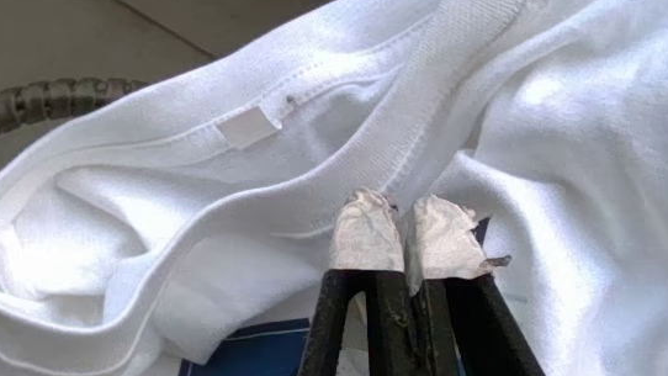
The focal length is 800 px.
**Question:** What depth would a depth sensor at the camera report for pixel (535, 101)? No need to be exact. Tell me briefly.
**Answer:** 0.19m, roughly.

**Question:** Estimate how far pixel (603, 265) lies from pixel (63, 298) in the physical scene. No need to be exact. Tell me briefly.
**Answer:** Roughly 0.15m in a straight line.

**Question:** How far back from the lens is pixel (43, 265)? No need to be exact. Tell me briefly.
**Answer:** Roughly 0.23m from the viewpoint.

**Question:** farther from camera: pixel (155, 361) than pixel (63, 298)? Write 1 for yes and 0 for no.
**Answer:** 1

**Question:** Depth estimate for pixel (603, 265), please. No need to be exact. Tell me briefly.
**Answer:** Maybe 0.18m.

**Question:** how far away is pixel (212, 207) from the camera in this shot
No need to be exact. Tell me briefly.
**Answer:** Maybe 0.22m.

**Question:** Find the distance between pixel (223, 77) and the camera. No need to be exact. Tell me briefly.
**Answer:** The depth is 0.24m.

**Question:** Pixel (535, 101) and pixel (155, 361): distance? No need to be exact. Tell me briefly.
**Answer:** approx 0.15m

